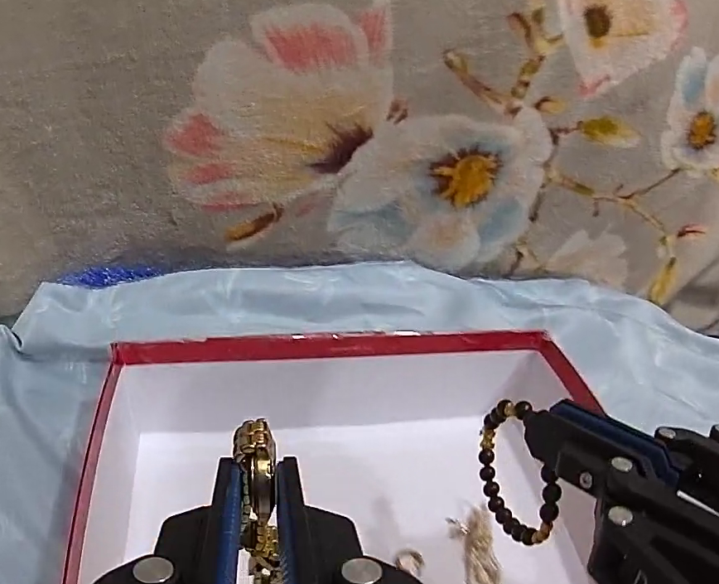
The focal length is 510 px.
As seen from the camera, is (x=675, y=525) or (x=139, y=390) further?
(x=139, y=390)

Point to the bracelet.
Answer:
(493, 488)

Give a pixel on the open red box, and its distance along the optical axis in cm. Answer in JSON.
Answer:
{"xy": [91, 463], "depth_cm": 23.4}

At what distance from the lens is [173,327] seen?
413 mm

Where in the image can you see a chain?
(475, 542)

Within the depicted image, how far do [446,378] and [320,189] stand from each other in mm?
187

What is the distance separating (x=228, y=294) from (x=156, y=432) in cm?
13.6

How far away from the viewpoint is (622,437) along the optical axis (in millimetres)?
150

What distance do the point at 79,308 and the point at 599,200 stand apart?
1.736ft

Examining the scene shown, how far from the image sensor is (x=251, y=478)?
4.29 inches

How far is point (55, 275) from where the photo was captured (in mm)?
400

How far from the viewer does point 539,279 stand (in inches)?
22.42

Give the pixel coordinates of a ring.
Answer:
(411,559)

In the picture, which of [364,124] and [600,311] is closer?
[364,124]

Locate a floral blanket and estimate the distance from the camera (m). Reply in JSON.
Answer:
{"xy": [173, 50], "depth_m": 0.312}

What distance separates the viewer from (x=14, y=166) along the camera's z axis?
1.061ft

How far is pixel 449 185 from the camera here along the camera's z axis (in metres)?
0.46

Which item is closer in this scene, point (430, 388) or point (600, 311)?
point (430, 388)

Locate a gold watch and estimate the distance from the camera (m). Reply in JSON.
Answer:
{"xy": [255, 454], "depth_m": 0.113}

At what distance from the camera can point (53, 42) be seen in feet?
0.91

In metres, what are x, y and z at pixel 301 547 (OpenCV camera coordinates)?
(-0.009, 0.044, 0.080)

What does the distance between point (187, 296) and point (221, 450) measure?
0.14 m

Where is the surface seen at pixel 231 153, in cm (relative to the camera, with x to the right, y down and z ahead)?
(-9.7, -11.0, 38.3)
